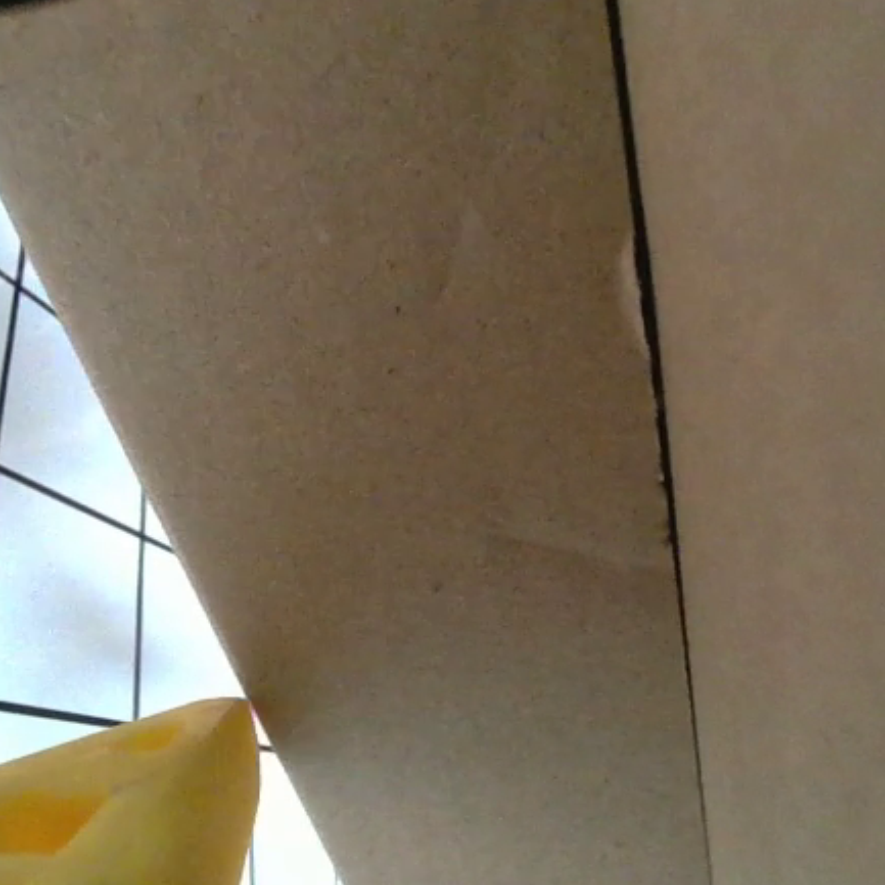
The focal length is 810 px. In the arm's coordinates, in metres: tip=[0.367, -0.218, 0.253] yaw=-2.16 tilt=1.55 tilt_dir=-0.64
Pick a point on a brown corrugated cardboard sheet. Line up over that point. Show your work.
Brown corrugated cardboard sheet: pixel (313, 182)
Where the gripper would land: (469, 743)
Offset right in the picture ≈ -0.065 m
Offset up in the picture ≈ -0.006 m (as if seen from straight overhead; perspective puts the point's pixel above the landing spot)
Picture right, in the arm's axes = (cos(yaw), sin(yaw)) = (cos(-2.16), sin(-2.16)) = (-0.556, -0.831)
Picture up, in the arm's axes = (-sin(yaw), cos(yaw)) = (0.831, -0.556)
Move = offset right × picture right + offset up × picture up = -0.065 × (-0.556, -0.831) + (-0.006) × (0.831, -0.556) = (0.031, 0.057) m
New position = tip + move = (0.367, -0.218) + (0.031, 0.057) = (0.398, -0.161) m
Length of the move = √(0.031² + 0.057²) = 0.065 m
Lined up before moving (within 0.02 m)? 0.065 ≥ 0.02, so no
